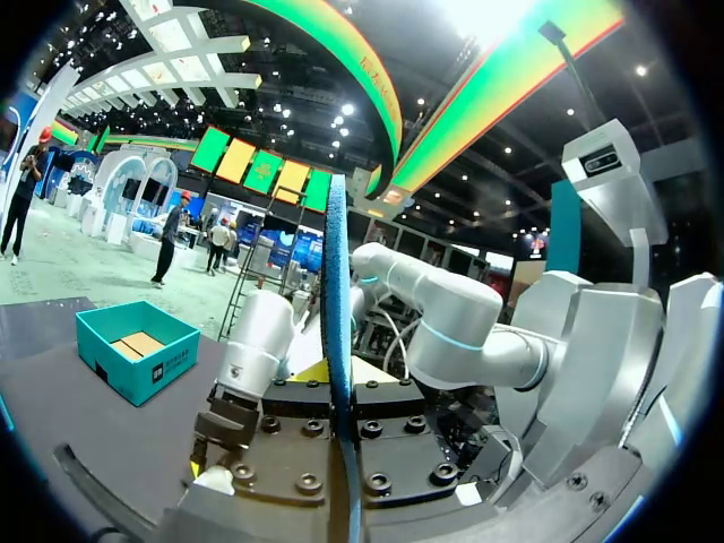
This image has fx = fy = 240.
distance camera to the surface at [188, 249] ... 4.810 m
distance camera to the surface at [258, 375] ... 0.330 m
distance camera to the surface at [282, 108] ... 4.975 m
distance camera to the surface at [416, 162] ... 5.300 m
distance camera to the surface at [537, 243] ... 5.538 m
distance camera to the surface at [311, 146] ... 6.497 m
